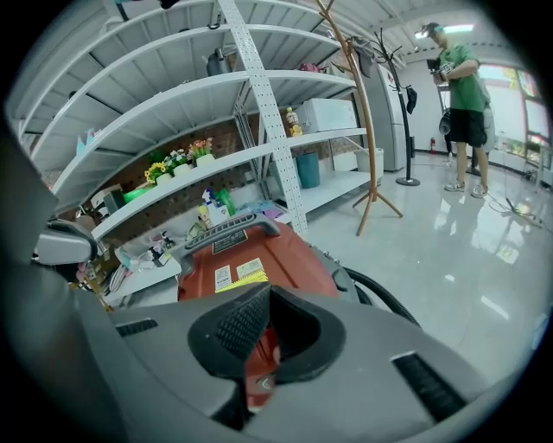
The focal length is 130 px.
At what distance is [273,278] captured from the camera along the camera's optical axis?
0.132 m

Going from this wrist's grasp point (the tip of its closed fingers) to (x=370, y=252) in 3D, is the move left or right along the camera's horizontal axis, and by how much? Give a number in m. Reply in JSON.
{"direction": "right", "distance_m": 0.497}

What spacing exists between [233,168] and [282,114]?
78.3 centimetres

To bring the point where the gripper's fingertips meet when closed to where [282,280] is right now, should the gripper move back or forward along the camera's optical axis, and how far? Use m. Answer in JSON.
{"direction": "forward", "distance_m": 0.021}

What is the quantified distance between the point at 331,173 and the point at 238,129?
109.0 centimetres

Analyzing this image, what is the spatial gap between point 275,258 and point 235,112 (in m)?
1.244

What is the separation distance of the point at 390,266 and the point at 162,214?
5.730 ft

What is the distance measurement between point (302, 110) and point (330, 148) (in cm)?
77.9

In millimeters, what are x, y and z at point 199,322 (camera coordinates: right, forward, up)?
(-36, 47, -48)

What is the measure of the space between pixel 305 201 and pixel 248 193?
0.630 metres

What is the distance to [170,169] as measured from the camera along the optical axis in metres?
0.677

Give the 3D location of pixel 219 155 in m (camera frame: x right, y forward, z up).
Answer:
(-0.517, 1.089, 0.609)

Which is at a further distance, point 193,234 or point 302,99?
point 302,99

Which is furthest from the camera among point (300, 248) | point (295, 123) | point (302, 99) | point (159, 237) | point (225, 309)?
point (302, 99)

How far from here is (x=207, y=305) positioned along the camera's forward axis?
0.061m

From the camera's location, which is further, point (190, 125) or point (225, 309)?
point (190, 125)

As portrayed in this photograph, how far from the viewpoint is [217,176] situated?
1150 millimetres

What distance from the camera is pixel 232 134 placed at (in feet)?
3.497

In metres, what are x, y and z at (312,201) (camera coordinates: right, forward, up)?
(0.257, 0.880, 0.134)

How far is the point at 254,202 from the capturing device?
132.2 cm

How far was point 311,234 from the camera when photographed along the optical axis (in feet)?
2.821

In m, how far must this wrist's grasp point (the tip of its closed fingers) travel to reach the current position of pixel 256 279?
0.032

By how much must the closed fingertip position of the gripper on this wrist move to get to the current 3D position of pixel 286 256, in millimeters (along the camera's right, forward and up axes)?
(20, 47, 9)

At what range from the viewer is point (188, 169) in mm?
718

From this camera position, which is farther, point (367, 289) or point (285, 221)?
point (285, 221)

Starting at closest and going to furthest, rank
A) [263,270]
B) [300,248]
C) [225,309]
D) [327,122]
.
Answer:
[225,309]
[263,270]
[300,248]
[327,122]

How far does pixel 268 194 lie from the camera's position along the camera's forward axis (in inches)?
51.34
